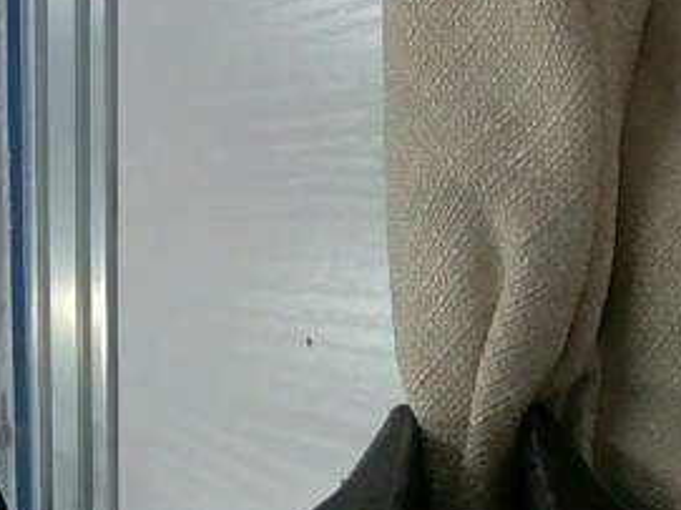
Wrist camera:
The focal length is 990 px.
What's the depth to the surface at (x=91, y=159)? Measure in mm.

282 millimetres, roughly.

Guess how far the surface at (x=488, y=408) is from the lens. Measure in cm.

Around 12.8 centimetres.

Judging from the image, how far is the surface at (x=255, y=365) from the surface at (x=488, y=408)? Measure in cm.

Around 9.9 centimetres.

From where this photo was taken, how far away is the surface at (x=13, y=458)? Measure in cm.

About 33.0 centimetres.

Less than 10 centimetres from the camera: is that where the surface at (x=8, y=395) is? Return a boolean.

false

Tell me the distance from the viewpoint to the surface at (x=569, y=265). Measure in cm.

Around 12.4 centimetres.

